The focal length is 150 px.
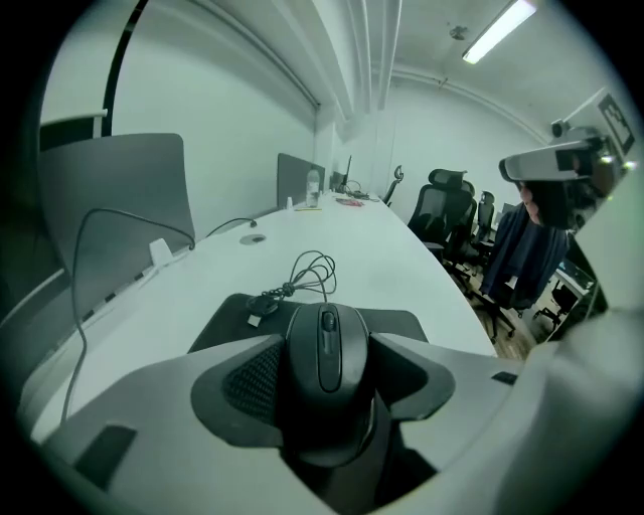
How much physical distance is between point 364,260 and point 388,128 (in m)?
2.738

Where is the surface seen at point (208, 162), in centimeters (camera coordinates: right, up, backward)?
(-48.2, 40.8, -48.4)

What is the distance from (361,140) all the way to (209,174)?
243.5cm

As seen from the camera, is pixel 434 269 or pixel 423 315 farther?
pixel 434 269

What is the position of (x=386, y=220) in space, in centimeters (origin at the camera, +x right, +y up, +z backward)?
(30.7, 18.7, -69.4)

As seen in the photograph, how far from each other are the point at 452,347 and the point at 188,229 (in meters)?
0.503

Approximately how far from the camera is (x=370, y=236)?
0.453m

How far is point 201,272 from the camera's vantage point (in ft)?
0.751

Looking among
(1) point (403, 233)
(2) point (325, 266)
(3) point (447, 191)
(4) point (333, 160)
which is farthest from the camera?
(4) point (333, 160)

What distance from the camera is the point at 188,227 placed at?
0.876 ft

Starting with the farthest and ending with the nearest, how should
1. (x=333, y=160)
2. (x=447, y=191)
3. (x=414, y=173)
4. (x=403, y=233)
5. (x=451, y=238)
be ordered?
(x=414, y=173)
(x=333, y=160)
(x=451, y=238)
(x=447, y=191)
(x=403, y=233)

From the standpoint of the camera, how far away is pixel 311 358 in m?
0.091

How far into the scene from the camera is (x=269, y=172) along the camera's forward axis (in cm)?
90.0

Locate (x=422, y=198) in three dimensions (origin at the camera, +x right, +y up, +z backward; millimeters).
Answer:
(881, 545, -1171)

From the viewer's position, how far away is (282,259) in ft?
0.965

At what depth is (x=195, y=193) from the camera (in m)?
0.473

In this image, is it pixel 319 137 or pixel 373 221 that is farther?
pixel 319 137

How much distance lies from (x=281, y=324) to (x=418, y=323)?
6.78 inches

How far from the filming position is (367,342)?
102 millimetres

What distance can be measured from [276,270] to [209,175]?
0.607 meters

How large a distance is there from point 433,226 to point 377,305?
1173 millimetres

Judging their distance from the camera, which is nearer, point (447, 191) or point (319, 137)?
point (447, 191)

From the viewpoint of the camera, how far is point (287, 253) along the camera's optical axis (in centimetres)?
31.4
